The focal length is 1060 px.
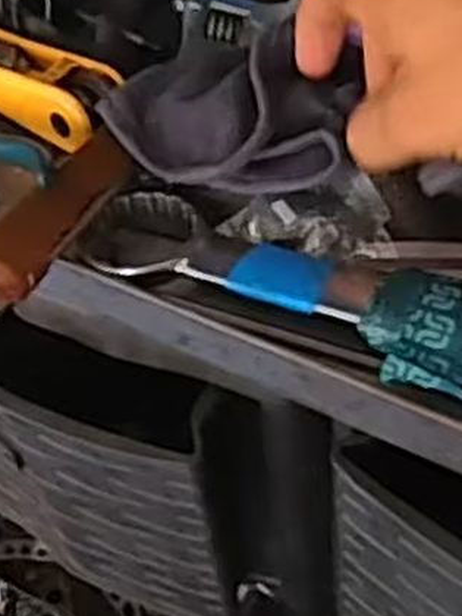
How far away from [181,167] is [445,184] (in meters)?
0.101

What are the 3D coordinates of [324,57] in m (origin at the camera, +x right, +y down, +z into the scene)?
(0.037, -0.100, 0.422)

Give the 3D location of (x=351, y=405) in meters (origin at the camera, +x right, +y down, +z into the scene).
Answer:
(0.041, 0.033, 0.369)

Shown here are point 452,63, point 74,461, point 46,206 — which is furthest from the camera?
point 74,461

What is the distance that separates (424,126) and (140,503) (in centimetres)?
22.6

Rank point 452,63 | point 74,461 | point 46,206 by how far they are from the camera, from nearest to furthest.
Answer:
point 452,63 → point 46,206 → point 74,461

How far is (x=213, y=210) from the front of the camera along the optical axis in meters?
0.425

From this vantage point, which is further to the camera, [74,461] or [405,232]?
[74,461]

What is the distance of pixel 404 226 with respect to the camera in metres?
0.417

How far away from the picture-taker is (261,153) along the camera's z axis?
0.412 m

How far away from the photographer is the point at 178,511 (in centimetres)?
47.3

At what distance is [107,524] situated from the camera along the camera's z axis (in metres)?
0.516

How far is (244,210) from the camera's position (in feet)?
1.380

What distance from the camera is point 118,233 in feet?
1.424

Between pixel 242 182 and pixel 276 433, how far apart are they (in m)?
0.118

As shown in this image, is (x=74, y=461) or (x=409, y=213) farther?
(x=74, y=461)

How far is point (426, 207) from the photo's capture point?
414mm

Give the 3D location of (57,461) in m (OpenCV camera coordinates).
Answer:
(-0.080, 0.071, 0.491)

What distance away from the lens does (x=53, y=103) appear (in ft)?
1.473

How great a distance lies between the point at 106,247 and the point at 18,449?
0.128m

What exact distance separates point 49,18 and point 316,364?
234 millimetres

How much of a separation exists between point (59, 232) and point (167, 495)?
0.132 meters
